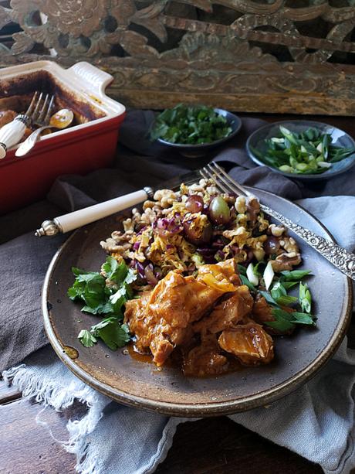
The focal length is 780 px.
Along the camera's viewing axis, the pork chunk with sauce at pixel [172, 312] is 65.0 cm out.
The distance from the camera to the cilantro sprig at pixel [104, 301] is 72.5 cm.
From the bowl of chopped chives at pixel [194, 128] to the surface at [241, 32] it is 14.9 cm.
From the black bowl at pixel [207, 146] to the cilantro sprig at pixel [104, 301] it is 29.1 cm.
